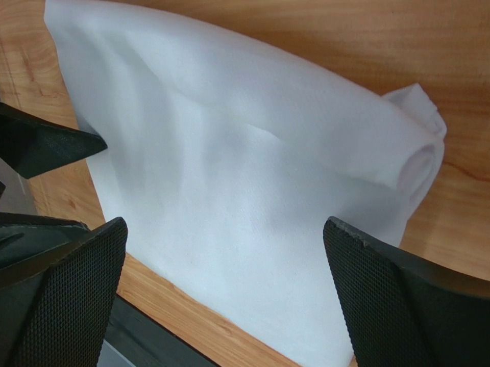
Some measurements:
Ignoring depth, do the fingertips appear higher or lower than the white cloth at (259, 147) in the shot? Lower.
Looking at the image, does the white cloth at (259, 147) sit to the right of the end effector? Yes.
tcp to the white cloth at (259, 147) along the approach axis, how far 42 mm.
